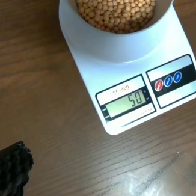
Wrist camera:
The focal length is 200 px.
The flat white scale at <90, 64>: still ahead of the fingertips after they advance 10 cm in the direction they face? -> Yep
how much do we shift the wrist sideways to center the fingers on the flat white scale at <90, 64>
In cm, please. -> Left by 4.2 cm
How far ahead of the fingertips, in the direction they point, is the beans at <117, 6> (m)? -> 0.174 m
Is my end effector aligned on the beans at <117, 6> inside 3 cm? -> Nope
